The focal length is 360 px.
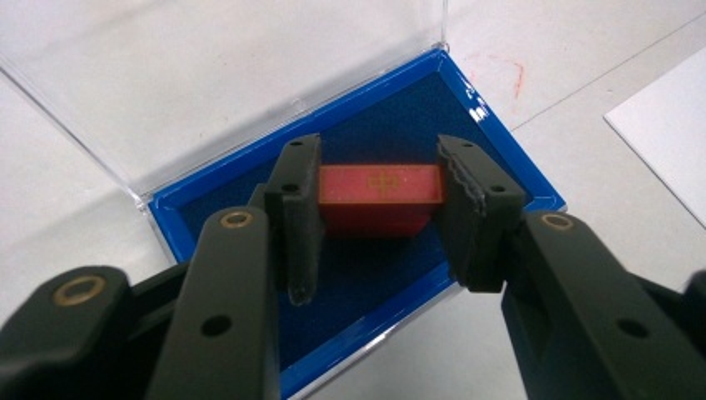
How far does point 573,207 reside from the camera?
154 mm

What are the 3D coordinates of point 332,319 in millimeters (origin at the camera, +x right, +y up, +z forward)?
(-6, -40, 120)

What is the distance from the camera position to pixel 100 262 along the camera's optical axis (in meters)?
0.134

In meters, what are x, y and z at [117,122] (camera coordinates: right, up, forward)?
(-0.099, 0.032, 0.151)

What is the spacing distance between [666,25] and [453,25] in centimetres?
11.3

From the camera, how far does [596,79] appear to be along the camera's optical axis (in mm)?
174

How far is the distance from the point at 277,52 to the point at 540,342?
15.4 centimetres

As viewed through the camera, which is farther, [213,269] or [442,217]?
[442,217]

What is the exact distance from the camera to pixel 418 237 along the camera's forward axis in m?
0.130

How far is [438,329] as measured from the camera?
0.136 meters

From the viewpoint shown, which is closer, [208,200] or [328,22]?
[208,200]

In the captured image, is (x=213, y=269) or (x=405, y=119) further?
(x=405, y=119)

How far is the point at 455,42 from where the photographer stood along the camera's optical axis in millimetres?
175

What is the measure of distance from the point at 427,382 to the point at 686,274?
118mm

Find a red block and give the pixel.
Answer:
(378, 199)

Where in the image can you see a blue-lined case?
(508, 167)

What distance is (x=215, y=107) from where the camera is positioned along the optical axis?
157 mm

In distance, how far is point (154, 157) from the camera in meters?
0.148

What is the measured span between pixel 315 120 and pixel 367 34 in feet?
0.211
